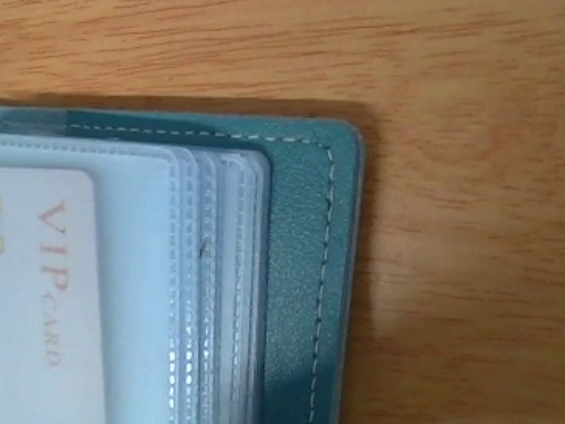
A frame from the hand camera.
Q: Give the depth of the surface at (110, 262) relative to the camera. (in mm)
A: 97 millimetres
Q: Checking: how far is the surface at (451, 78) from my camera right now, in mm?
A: 85 millimetres
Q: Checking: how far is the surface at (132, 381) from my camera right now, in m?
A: 0.098 metres
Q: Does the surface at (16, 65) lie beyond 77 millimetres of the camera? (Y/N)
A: Y
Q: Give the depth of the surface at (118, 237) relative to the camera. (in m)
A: 0.096 metres
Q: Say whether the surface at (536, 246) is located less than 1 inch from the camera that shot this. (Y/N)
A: N
